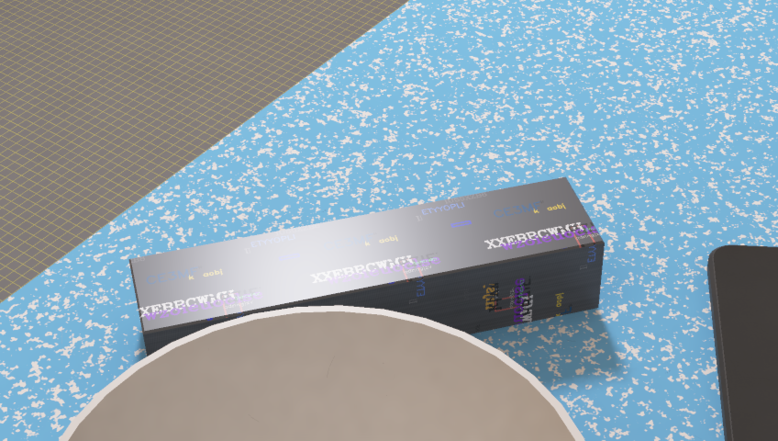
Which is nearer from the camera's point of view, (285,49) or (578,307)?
(578,307)

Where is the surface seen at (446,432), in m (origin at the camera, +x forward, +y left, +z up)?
(0.515, -0.021, -0.076)

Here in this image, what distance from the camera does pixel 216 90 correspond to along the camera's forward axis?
183.5 cm

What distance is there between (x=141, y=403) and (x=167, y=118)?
1.316 m

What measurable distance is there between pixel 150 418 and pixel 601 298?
0.200 meters

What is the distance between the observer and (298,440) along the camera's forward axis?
524 millimetres

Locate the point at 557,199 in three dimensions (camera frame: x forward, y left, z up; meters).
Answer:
(0.589, -0.069, 0.009)

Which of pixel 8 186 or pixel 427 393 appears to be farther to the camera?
pixel 8 186

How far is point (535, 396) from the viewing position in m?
0.487

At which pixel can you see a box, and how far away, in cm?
(391, 265), 56.1 cm

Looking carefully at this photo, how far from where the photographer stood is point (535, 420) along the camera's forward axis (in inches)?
19.29

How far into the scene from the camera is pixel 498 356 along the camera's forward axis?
49.7cm

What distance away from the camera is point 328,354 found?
52.5 centimetres

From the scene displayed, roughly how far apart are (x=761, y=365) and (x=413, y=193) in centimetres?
18.0

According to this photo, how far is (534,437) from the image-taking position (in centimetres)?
49.1

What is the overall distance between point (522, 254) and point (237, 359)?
122 mm

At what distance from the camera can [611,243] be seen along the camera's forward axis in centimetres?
62.4

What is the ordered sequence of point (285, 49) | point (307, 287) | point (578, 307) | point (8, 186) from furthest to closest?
1. point (285, 49)
2. point (8, 186)
3. point (578, 307)
4. point (307, 287)
